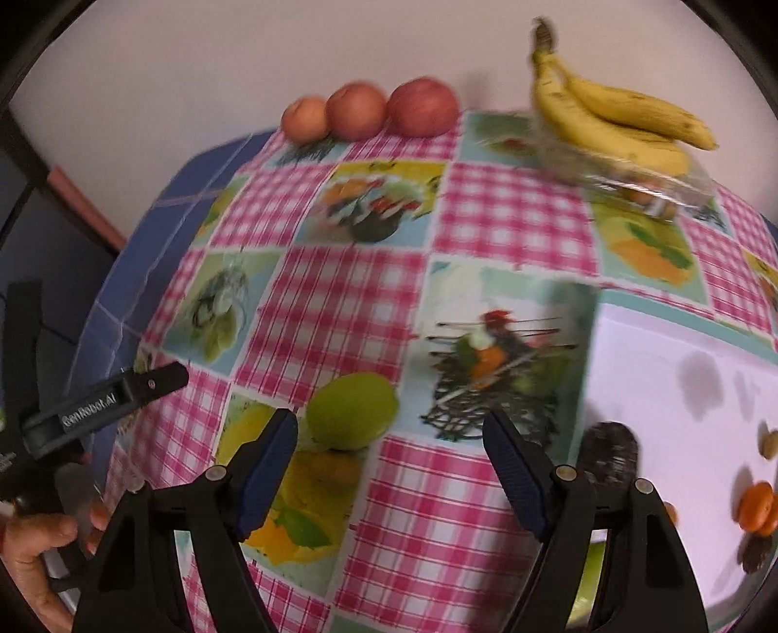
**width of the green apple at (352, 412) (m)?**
0.050 metres, roughly.

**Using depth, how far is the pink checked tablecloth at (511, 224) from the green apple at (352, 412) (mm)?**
They're about 170 millimetres apart.

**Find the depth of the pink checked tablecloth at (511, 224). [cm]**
Depth: 19.6 centimetres.

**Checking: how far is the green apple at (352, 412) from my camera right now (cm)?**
Looks like 14.2 centimetres.

